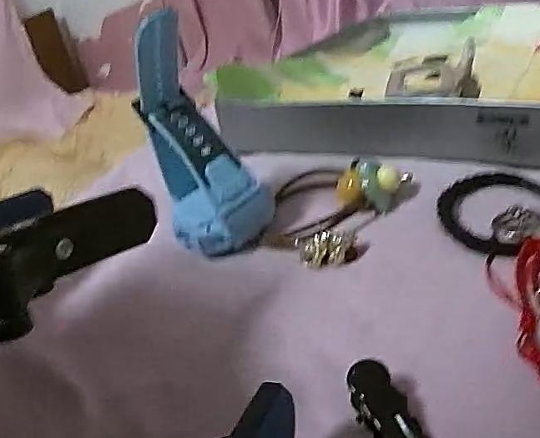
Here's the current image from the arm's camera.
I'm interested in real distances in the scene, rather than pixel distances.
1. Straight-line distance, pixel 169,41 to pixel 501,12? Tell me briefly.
~32 cm
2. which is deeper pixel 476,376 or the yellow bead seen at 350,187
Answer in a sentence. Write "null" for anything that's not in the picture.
The yellow bead seen at 350,187 is deeper.
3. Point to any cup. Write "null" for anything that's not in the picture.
null
